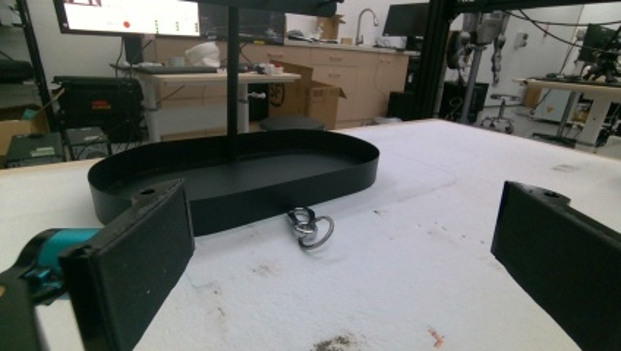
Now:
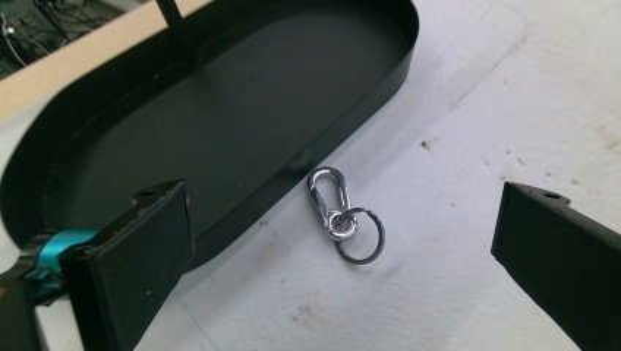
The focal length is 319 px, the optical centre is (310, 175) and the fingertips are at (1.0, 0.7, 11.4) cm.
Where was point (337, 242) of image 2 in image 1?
[300, 238]
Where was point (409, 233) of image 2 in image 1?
[355, 245]
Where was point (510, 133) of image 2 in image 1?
[438, 216]
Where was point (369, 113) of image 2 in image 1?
[340, 190]
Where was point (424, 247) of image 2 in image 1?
[364, 253]
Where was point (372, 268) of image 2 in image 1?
[322, 257]
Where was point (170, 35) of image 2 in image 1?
[226, 142]
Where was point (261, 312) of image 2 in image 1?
[230, 263]
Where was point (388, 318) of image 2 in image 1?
[327, 281]
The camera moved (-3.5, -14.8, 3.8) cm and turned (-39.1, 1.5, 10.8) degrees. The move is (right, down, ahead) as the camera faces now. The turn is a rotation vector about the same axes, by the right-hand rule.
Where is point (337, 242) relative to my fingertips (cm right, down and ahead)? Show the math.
Same point in image 1: (300, 238)
Lens distortion: small
With the camera's turn undone = (300, 238) rotated by (39.1, -1.5, -10.8) degrees = (280, 9)
Shift in y = 9 − 242 = -233 px
Pixels from centre = 9 − 175 = -166 px
Depth = (focal length × move down − pixels from centre × move ahead) / shift = (319 × (-14.8) − (-166) × 3.8) / (-233) = (-4721.2 − (-630.8)) / (-233) = -4090.4 / (-233) = 17.6 cm
Right of the camera = (x − centre x) × depth / focal length = (337 − 310) × 17.6 / 319 = 1.5 cm
Down from the camera = (y − centre y) × depth / focal length = (242 − 175) × 17.6 / 319 = 3.7 cm
From the fingertips = (right, down, depth) − fingertips = (1.5, 3.7, 17.6) − (1.0, 0.7, 11.4) = (0.5, 3.0, 6.2) cm
Would closing now pinch that exact spot? no
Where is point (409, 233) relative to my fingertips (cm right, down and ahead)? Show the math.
Same point in image 1: (355, 245)
Lens distortion: small
With the camera's turn undone = (355, 245) rotated by (39.1, -1.5, -10.8) degrees = (341, 5)
Shift in y = 5 − 233 = -228 px
Pixels from centre = 5 − 175 = -170 px
Depth = (focal length × move down − pixels from centre × move ahead) / shift = (319 × (-14.8) − (-170) × 3.8) / (-228) = (-4721.2 − (-646)) / (-228) = -4075.2 / (-228) = 17.9 cm
Right of the camera = (x − centre x) × depth / focal length = (409 − 310) × 17.9 / 319 = 5.6 cm
Down from the camera = (y − centre y) × depth / focal length = (233 − 175) × 17.9 / 319 = 3.3 cm
From the fingertips = (right, down, depth) − fingertips = (5.6, 3.3, 17.9) − (1.0, 0.7, 11.4) = (4.6, 2.6, 6.5) cm
Would closing now pinch that exact spot? no
